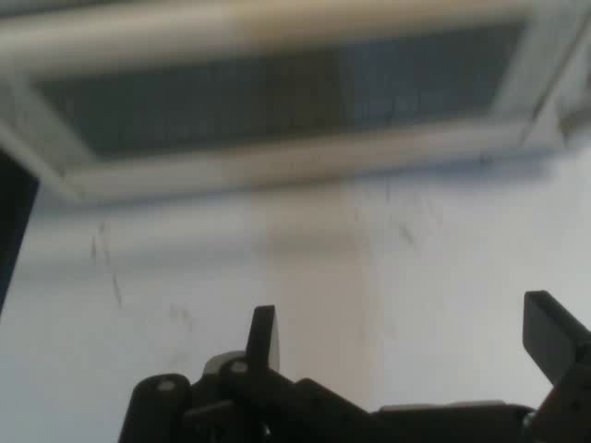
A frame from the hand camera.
camera range to the point at x=43, y=299: 51.6 cm.
depth of the point at x=555, y=81: 42.1 cm.
closer to viewer the point at x=507, y=54 vs the point at x=479, y=240: The point at x=507, y=54.
distance from camera to the point at x=508, y=238: 49.3 cm.
real distance the point at x=479, y=240 to the point at x=555, y=81: 14.6 cm.
